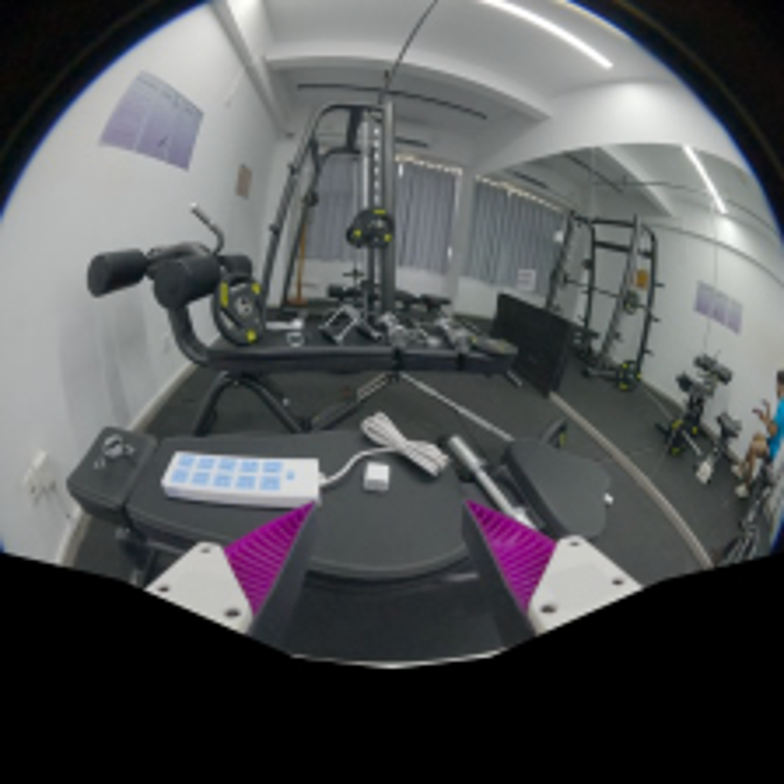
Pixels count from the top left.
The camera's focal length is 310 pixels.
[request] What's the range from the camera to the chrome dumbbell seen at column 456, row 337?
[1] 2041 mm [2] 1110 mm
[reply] [2] 1110 mm
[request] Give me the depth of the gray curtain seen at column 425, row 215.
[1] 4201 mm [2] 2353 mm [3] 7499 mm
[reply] [1] 4201 mm
